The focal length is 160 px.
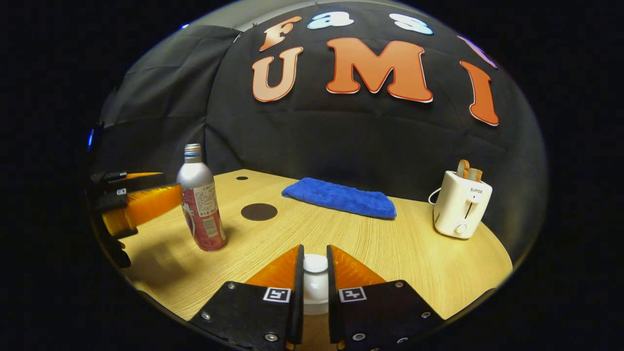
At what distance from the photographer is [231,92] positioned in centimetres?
68.6

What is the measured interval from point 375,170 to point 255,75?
2.587ft

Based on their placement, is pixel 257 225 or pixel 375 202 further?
pixel 375 202

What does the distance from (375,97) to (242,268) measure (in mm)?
610

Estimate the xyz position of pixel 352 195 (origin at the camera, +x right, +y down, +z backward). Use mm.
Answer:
(119, 57, -484)

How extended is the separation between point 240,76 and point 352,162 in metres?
0.843

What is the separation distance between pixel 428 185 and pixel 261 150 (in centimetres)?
73.0

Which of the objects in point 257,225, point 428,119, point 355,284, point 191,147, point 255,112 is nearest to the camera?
point 355,284

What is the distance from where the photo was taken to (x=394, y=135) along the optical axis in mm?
437

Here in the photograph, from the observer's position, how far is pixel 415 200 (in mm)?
486

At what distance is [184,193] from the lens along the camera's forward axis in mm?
165

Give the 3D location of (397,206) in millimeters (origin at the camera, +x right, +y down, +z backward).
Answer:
(271, 100, -452)

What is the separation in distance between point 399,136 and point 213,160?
1.063 m

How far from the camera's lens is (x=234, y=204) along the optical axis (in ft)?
1.330

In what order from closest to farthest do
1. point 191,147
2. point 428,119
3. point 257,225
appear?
point 191,147 → point 257,225 → point 428,119

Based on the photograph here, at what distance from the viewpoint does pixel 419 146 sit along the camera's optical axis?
408 mm

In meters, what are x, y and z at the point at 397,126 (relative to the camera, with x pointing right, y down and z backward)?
(0.265, -0.191, -0.422)

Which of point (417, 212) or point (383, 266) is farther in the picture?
point (417, 212)

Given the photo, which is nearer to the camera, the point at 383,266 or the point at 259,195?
the point at 383,266

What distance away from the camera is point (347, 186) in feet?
1.896

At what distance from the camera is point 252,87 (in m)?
0.622

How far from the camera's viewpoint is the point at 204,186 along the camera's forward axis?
7.16 inches
